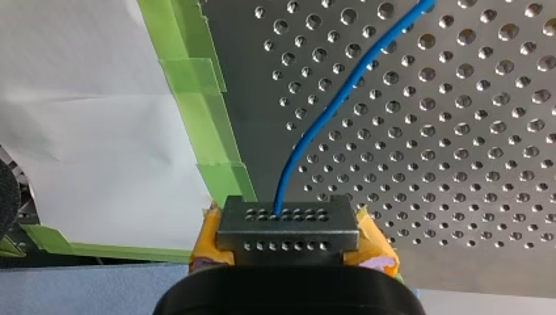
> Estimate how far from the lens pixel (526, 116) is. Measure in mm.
Roughly 240 mm.
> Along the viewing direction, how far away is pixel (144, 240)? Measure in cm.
About 45.2 cm.
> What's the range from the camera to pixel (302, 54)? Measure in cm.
It's about 24.7 cm away.
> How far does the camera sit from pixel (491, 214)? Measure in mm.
Estimated at 299 mm.
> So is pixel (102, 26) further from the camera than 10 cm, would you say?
Yes
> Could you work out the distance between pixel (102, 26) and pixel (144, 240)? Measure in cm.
They're about 25.5 cm apart.
